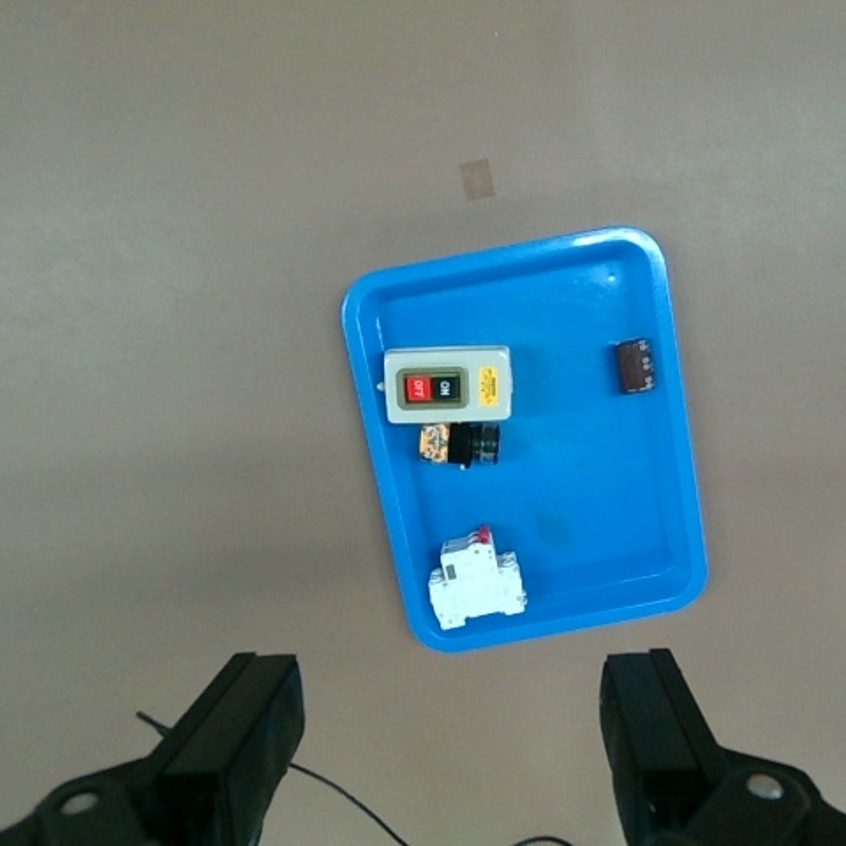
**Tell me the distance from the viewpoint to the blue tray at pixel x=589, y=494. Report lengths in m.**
0.605

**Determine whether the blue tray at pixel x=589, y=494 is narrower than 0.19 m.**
No

